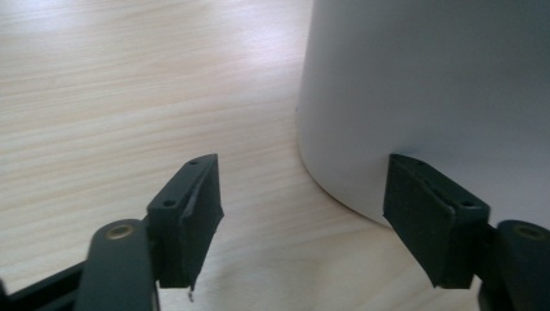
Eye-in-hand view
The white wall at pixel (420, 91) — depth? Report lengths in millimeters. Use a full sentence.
The distance between the lens and the white wall at pixel (420, 91) is 81 millimeters.
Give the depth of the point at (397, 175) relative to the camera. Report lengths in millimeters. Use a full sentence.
In camera coordinates, the point at (397, 175) has a depth of 93 millimeters.
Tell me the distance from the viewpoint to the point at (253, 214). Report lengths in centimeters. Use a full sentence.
Relative to the camera, the point at (253, 214) sits at a depth of 15.4 centimeters.
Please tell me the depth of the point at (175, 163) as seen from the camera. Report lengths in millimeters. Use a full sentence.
The point at (175, 163) has a depth from the camera of 166 millimeters.
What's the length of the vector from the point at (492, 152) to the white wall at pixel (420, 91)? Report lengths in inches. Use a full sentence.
The point at (492, 152) and the white wall at pixel (420, 91) are 1.2 inches apart.
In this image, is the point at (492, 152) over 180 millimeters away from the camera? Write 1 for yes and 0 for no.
0
